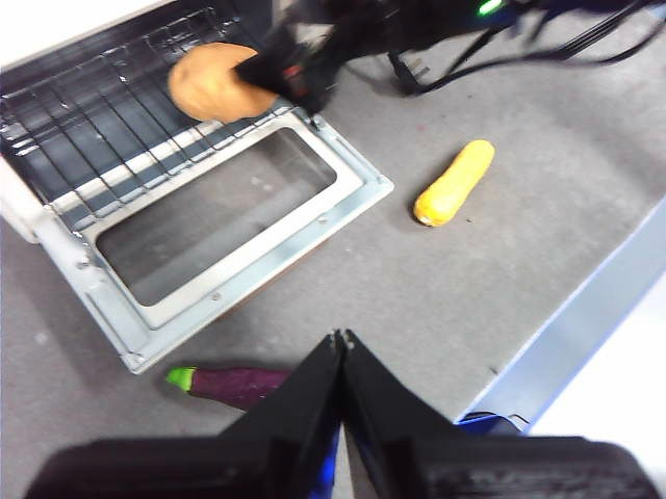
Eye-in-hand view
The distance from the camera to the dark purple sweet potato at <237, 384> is 38.3 cm.
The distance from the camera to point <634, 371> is 47.7 cm.
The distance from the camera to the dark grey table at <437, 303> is 47.2 cm.
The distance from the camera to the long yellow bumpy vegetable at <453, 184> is 49.8 cm.
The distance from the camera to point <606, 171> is 57.3 cm.
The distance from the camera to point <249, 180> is 51.6 cm.
